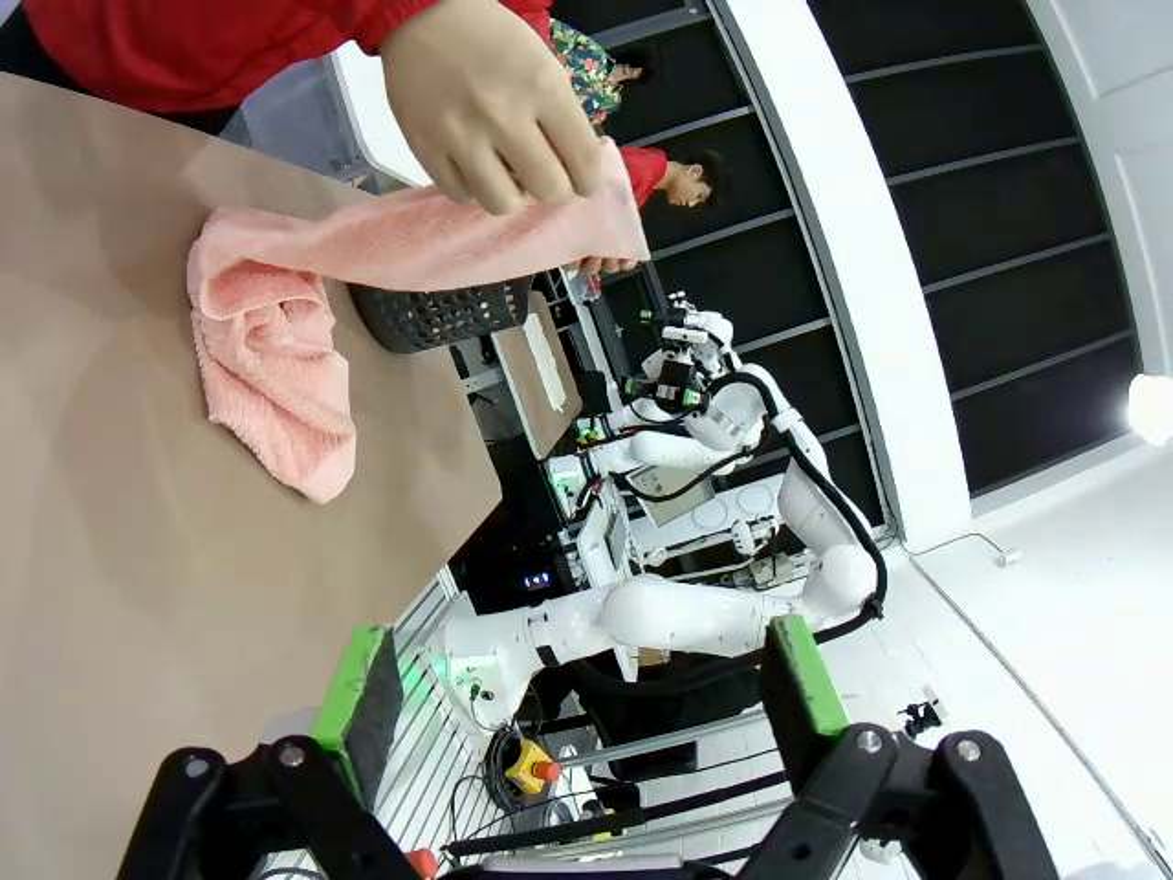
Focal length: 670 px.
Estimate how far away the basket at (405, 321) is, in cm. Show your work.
Physical span ≈ 23.1 cm
Opposite edges: (363, 319), (526, 312)
Span in the image = √((526 - 363)² + (319 - 312)²) = 163 px
Depth = focal length × physical span / span in the image = 670 × 23.1 / 163 = 95.0 cm
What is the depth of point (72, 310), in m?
0.378
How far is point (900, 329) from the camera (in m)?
3.749
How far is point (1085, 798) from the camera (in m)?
1.646
